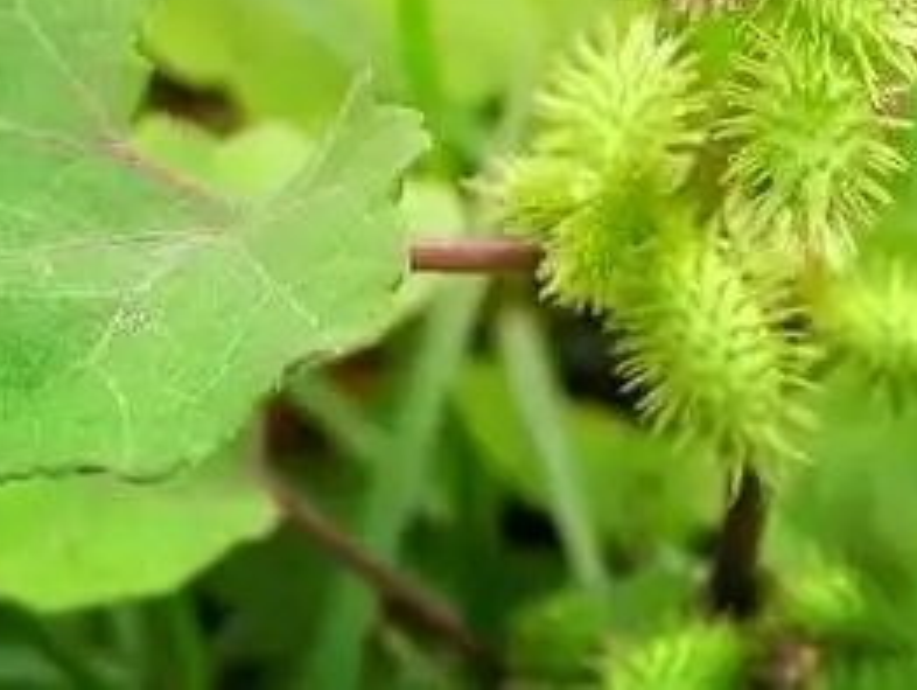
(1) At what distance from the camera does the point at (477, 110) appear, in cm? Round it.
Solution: 59 cm
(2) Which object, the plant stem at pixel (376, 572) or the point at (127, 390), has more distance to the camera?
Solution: the plant stem at pixel (376, 572)
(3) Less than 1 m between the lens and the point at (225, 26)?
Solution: yes
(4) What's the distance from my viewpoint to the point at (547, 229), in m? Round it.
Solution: 0.44 m
